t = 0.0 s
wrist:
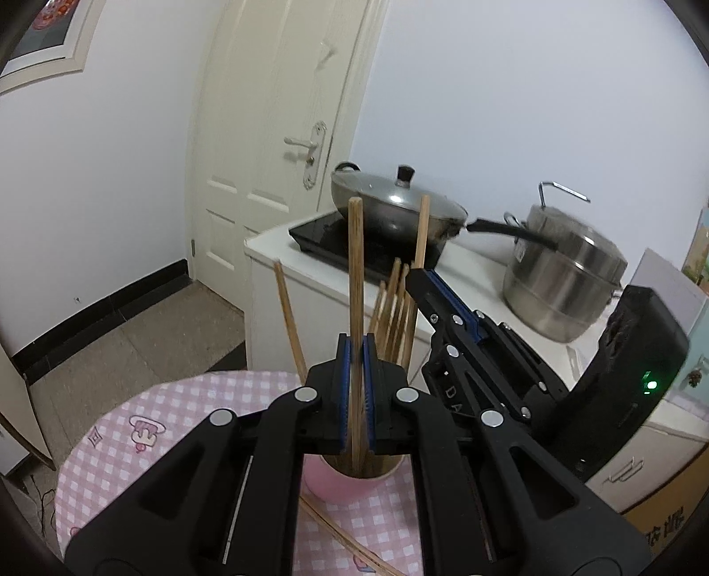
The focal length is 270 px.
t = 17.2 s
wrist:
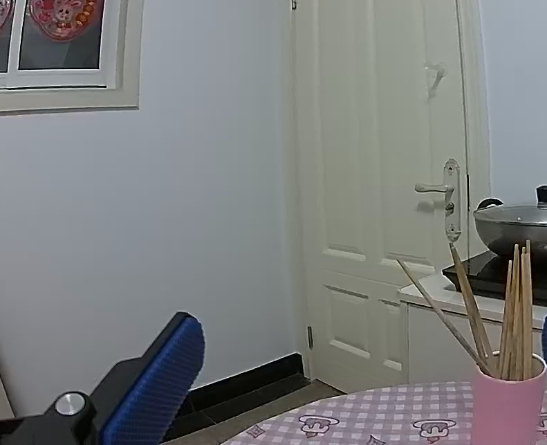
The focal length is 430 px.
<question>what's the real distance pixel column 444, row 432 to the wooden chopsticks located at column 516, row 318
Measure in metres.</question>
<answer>Straight line: 0.169m.</answer>
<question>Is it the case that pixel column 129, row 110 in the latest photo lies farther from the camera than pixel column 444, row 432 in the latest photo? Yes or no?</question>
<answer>yes</answer>
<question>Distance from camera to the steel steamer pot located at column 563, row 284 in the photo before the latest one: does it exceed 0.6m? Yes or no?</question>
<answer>no</answer>
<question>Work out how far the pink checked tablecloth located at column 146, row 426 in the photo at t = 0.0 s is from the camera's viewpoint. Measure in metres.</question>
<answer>I'd say 0.217m.</answer>
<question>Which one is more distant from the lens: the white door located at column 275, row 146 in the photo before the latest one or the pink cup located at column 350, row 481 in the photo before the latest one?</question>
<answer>The white door sits farther back.</answer>
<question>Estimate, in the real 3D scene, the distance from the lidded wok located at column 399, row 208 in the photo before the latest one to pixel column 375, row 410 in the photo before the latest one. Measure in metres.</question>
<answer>Just about 0.430m.</answer>
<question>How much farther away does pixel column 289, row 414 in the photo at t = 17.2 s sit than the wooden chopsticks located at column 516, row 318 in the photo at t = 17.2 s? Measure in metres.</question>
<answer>Something like 0.116m.</answer>
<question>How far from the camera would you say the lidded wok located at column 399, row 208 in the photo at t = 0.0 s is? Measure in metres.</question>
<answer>The depth is 0.469m.</answer>
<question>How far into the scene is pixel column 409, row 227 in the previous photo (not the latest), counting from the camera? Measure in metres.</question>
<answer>That's 0.497m.</answer>
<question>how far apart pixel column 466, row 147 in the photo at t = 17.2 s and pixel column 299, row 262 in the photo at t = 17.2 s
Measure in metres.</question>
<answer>Just about 0.985m.</answer>
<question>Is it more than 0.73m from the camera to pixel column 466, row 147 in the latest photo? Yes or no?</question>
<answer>yes</answer>
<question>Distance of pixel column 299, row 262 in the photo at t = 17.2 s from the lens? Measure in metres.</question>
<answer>Around 1.940m.</answer>
